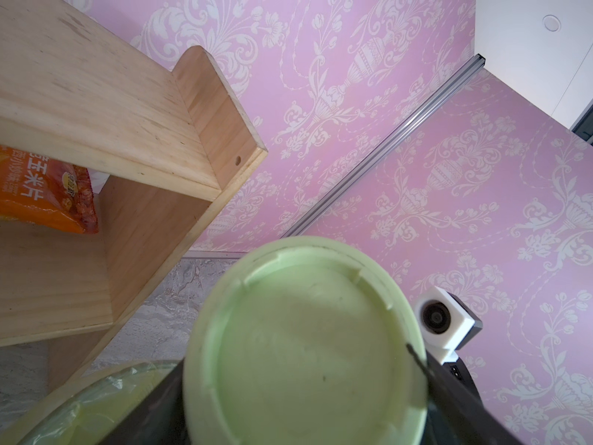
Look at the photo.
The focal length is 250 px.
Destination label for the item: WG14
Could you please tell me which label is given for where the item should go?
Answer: The item should go to the place labelled WG14.
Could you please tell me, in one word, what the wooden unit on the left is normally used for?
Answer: Storage
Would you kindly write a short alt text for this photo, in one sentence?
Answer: A round pale green object is held up close to the camera, with a wooden shelf and pink floral wallpaper behind it.
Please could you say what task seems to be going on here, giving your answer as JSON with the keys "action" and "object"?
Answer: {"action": "holding or moving", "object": "round pale green object"}
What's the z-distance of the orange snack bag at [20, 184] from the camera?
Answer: 28.1 centimeters
